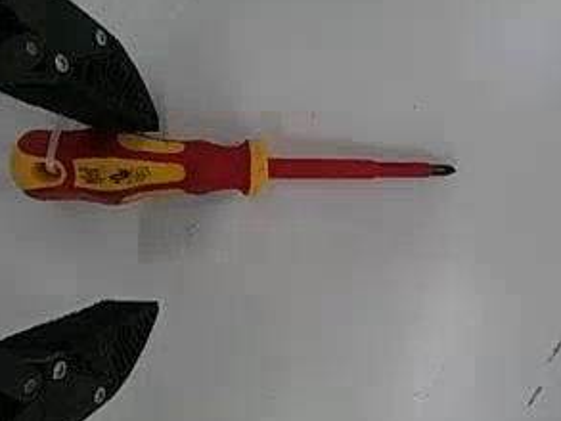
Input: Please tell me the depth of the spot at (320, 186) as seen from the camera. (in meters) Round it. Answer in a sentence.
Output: The spot at (320, 186) sits 0.21 m from the camera.
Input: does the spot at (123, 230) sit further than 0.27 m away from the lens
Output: Nope.
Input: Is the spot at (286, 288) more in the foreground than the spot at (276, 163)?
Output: Nope.
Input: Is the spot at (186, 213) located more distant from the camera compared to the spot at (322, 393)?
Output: Nope.
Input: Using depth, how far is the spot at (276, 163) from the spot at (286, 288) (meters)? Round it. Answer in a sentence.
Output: The segment joining the spot at (276, 163) and the spot at (286, 288) has a length of 0.07 m.
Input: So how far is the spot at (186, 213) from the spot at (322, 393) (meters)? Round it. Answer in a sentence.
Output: A straight line from the spot at (186, 213) to the spot at (322, 393) would be 0.14 m long.
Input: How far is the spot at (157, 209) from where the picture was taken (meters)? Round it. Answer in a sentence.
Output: From where the picture was taken, the spot at (157, 209) is about 0.20 m away.
